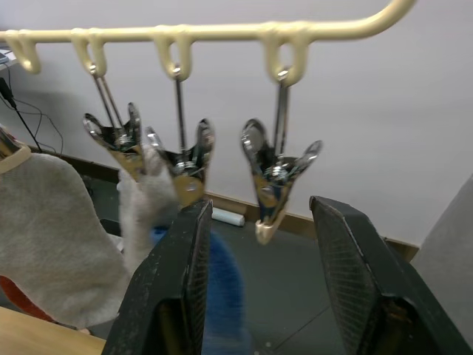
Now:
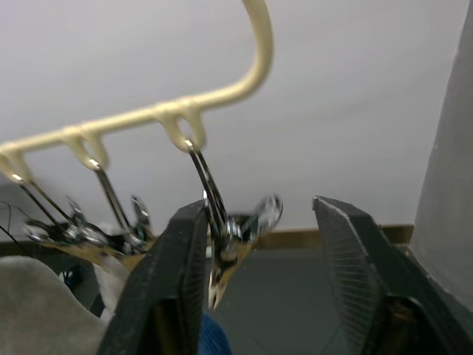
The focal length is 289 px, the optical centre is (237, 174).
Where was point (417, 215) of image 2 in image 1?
[426, 240]
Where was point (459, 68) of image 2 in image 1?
out of view
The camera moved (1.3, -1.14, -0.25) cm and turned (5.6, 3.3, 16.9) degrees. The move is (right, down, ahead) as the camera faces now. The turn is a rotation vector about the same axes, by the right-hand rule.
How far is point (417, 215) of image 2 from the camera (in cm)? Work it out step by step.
In image 1: (426, 240)
Lens distortion: small
With the camera's turn undone = (426, 240) rotated by (-5.6, -3.3, -16.9) degrees = (421, 212)
Parallax in x = 421 - 417 = 4 px, too small to triangulate
Depth ≈ 90.4 cm
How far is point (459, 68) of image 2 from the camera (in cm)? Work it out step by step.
In image 1: out of view, so can't triangulate
Depth ≈ 66.4 cm
